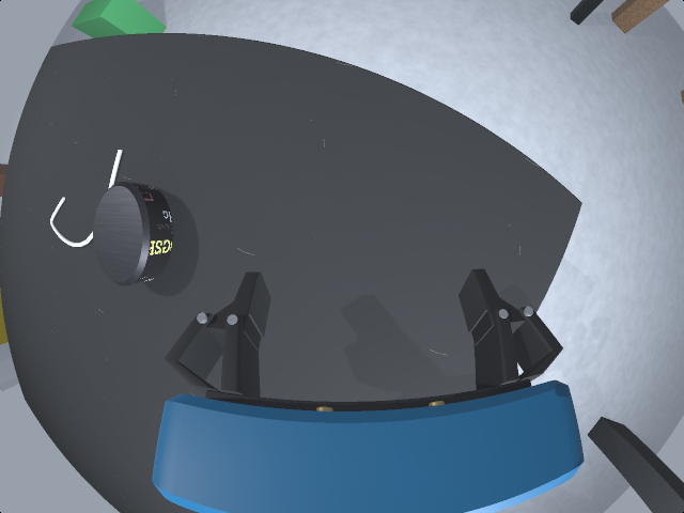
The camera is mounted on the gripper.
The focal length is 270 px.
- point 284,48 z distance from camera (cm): 16.1
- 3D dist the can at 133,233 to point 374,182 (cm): 17.8
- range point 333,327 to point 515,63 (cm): 128.4
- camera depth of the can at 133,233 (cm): 15.3
